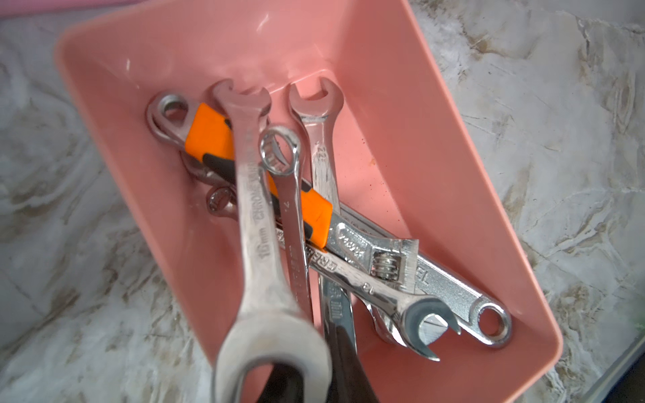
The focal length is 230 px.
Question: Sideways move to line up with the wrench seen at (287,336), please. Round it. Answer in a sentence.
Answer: The side-to-side move that centers the gripper on the wrench seen at (287,336) is 1 centimetre to the left.

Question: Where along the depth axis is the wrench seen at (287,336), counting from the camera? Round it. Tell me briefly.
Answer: The wrench seen at (287,336) sits 7 centimetres from the camera.

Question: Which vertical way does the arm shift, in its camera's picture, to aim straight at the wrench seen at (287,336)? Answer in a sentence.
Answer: In the camera picture, the vertical way to aim at the wrench seen at (287,336) is up.

